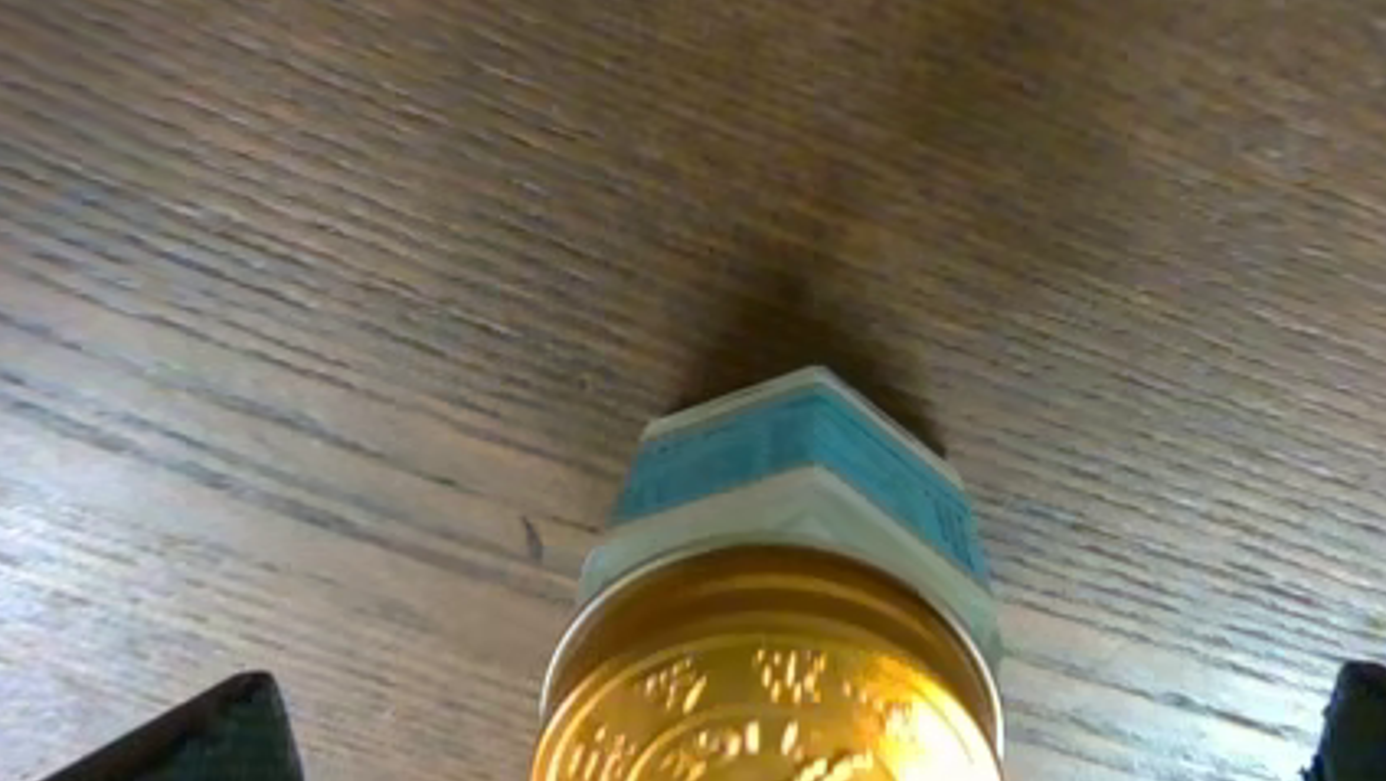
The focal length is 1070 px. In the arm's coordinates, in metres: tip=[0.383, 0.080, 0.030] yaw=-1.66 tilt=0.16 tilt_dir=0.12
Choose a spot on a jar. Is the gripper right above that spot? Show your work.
Jar: at (769, 740)
Going straight down, the gripper lands at: (806, 726)
Offset right in the picture ≈ -0.003 m
Offset up in the picture ≈ 0.007 m
Picture right, in the arm's axes = (cos(yaw), sin(yaw)) = (cos(-1.66), sin(-1.66)) = (-0.089, -0.996)
Picture up, in the arm's axes = (-sin(yaw), cos(yaw)) = (0.996, -0.089)
Move = offset right × picture right + offset up × picture up = -0.003 × (-0.089, -0.996) + 0.007 × (0.996, -0.089) = (0.007, 0.002) m
New position = tip + move = (0.383, 0.080) + (0.007, 0.002) = (0.390, 0.082) m
Length of the move = √(0.007² + 0.002²) = 0.007 m
Lined up (within 0.02 m)? 0.007 < 0.02, so yes
